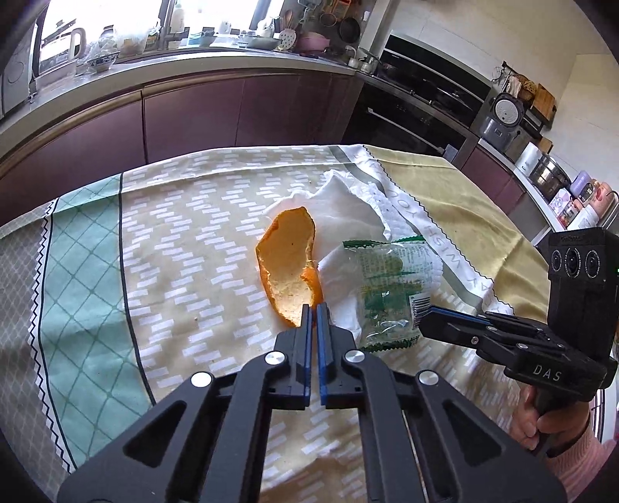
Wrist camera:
Give me the range from the camera to the spot at pixel (x=177, y=332). [centimeters] A rough figure will do. Number only. 12
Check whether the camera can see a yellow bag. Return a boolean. false
Locate a crumpled white tissue with one point. (x=340, y=204)
At which pixel can you see an oven, and how far away, in centimeters? (x=417, y=101), 118 centimeters
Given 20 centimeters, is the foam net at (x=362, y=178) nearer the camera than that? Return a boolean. no foam net visible
Find a patterned tablecloth and give the pixel. (x=185, y=240)
